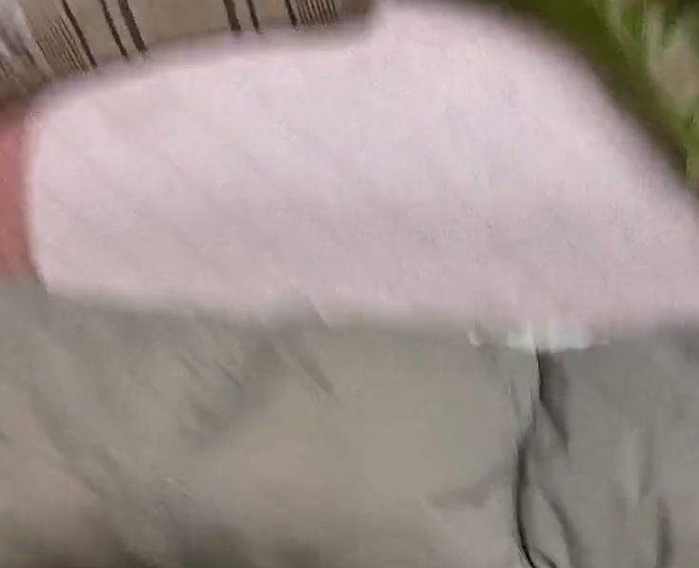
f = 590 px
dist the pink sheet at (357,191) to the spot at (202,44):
15.7 cm.
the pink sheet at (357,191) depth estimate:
36.0 cm.
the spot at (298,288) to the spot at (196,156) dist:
10.9 cm.
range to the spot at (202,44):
37.9 cm.
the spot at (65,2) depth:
32.6 cm.
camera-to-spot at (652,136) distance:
35.5 cm.
